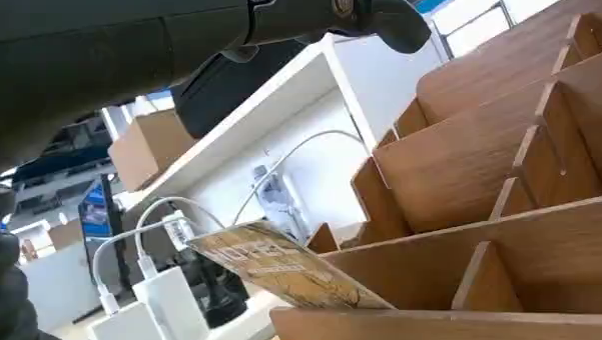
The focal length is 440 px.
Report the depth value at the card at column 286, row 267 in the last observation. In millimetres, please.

134

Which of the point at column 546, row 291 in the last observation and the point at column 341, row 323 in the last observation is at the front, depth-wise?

point at column 546, row 291 in the last observation

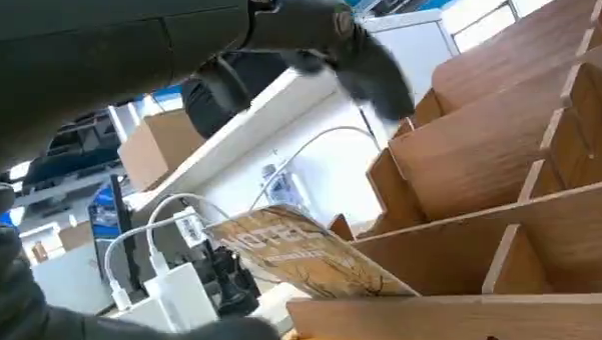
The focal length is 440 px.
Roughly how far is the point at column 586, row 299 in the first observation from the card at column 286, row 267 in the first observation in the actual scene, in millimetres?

83

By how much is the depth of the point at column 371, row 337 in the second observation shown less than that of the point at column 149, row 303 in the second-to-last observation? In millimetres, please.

185

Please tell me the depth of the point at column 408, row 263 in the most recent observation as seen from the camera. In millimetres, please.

152

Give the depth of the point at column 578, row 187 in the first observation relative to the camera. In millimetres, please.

162

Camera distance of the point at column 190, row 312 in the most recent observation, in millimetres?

332

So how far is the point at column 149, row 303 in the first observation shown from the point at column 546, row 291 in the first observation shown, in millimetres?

286

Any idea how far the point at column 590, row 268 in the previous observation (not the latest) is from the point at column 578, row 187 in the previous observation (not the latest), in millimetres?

65

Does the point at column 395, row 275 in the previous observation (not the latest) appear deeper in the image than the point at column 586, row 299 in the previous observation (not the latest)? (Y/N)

Y

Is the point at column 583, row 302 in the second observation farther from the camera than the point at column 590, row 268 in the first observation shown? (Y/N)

N

